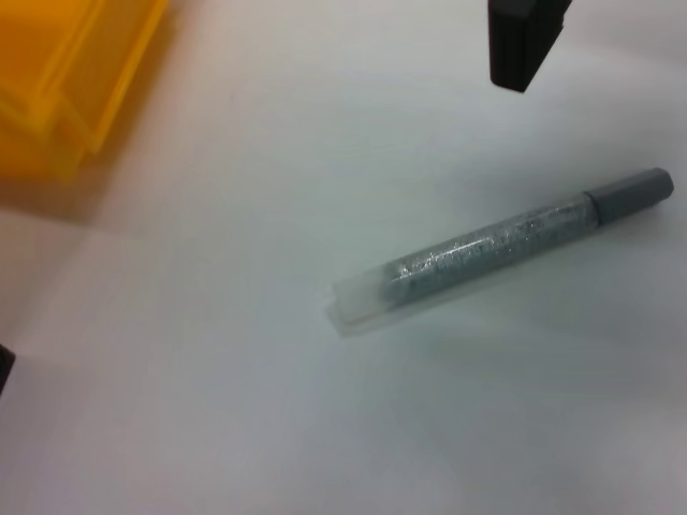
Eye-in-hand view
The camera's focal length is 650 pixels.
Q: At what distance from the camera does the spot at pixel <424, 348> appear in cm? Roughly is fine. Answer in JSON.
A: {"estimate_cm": 22}
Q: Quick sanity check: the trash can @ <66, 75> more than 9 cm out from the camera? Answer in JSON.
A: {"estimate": true}
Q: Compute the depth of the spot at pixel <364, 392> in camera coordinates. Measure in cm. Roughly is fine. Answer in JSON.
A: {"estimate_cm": 22}
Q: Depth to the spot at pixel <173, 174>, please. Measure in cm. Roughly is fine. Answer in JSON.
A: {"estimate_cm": 25}
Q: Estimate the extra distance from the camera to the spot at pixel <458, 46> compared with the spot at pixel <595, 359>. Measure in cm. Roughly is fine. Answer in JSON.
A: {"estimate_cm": 6}
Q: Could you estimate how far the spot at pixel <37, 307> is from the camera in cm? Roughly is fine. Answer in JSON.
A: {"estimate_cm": 23}
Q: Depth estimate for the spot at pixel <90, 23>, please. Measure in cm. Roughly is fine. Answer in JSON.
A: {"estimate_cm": 21}
